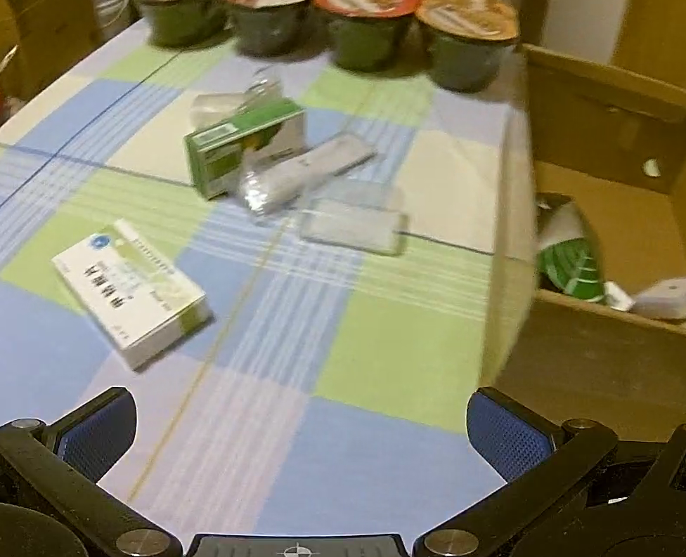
What's the range from the camera to pixel <535, 337>?
A) 15.3 cm
B) 9.4 cm
C) 24.9 cm
D) 40.4 cm
C
What's the range from the camera to pixel <67, 249>?
A) 13.6 cm
B) 41.1 cm
C) 28.5 cm
D) 19.7 cm
B
What's the range from the camera to pixel <83, 71>?
A) 24.9 cm
B) 39.8 cm
C) 101.5 cm
D) 63.6 cm
D
What's the range from the camera to pixel <622, 347>?
A) 46.9 cm
B) 23.6 cm
C) 33.3 cm
D) 66.2 cm
B
What's the range from the camera to pixel <331, 466>?
A) 30.3 cm
B) 20.9 cm
A
What's the range from the camera to pixel <316, 118>?
A) 93.0 cm
B) 56.4 cm
C) 252.8 cm
D) 153.4 cm
B
